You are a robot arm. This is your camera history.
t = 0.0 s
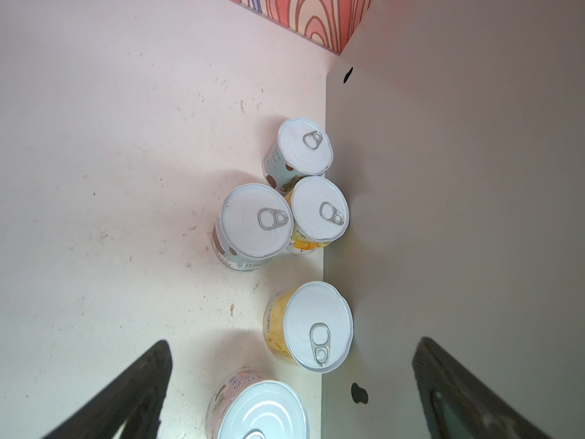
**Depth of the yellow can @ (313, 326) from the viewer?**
About 23.3 centimetres.

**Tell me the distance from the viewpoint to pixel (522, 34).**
About 15.6 centimetres.

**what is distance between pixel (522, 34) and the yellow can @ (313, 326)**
About 25.3 centimetres.

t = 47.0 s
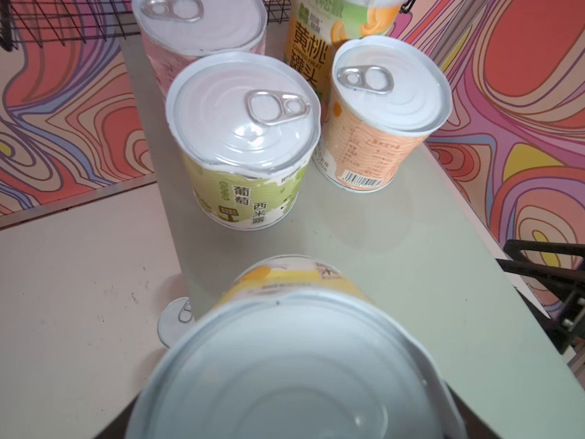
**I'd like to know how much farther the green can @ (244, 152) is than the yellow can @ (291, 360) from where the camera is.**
About 5.1 centimetres.

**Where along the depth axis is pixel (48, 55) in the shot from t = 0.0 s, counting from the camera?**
About 26.9 centimetres.

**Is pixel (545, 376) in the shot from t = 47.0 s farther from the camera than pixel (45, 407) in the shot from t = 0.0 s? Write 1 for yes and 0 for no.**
0

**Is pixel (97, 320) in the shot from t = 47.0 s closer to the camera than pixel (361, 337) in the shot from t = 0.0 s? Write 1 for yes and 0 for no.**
0

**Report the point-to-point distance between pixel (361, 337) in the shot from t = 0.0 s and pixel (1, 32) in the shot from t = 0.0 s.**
About 47.8 centimetres.

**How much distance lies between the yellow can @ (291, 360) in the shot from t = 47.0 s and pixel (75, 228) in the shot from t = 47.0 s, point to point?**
About 59.1 centimetres.

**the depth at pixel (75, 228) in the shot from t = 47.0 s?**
About 47.5 centimetres.

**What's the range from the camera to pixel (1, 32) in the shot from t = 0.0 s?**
About 25.7 centimetres.

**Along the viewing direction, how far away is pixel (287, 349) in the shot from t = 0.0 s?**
About 22.0 centimetres.

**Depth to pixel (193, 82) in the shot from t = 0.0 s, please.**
About 33.5 centimetres.

